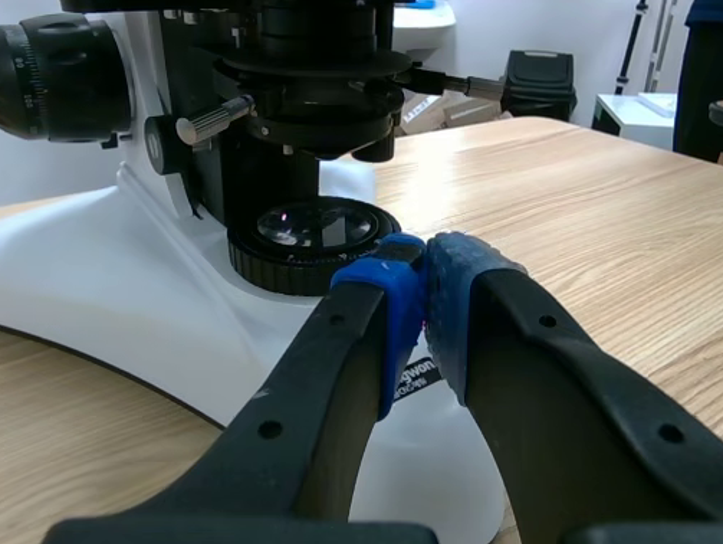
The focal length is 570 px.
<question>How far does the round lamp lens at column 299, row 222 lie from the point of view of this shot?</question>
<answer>Close to 20.9 cm.</answer>
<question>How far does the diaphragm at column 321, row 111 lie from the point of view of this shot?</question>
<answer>Close to 17.6 cm.</answer>
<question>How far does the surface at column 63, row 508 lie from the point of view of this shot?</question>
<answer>Close to 20.2 cm.</answer>
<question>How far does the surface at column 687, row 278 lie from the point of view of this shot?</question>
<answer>Close to 36.0 cm.</answer>
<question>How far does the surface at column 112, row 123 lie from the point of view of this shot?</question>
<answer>Close to 25.2 cm.</answer>
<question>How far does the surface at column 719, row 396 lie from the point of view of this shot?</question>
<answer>Close to 26.0 cm.</answer>
